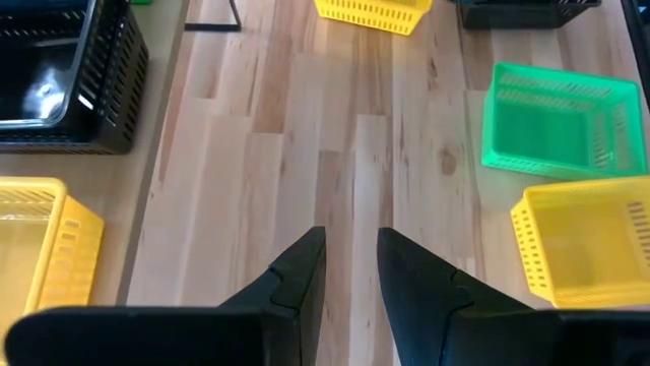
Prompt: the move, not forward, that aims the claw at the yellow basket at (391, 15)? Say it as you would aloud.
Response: Seven centimetres to the right and twelve centimetres up

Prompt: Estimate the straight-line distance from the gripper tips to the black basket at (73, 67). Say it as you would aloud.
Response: Eighteen centimetres

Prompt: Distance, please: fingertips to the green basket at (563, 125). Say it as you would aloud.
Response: Forty-one centimetres

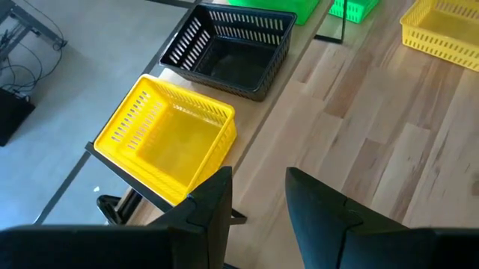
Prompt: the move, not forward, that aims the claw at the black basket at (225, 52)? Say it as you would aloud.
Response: Four centimetres to the left and five centimetres up

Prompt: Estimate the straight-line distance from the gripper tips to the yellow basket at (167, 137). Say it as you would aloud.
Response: Twenty-seven centimetres

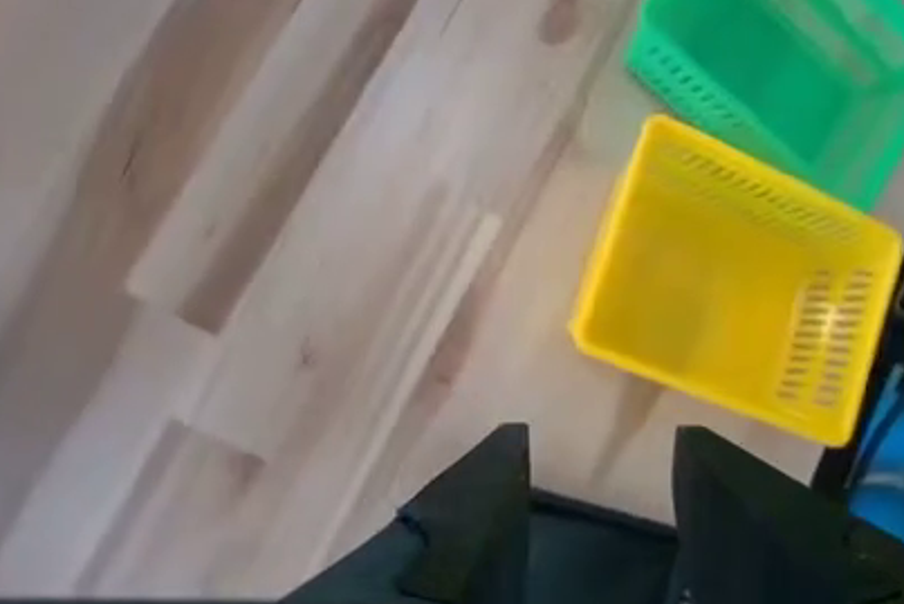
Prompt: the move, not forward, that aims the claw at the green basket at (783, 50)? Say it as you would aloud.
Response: Twelve centimetres to the right and seven centimetres up

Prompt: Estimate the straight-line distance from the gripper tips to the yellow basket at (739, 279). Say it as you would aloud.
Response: Thirty-two centimetres

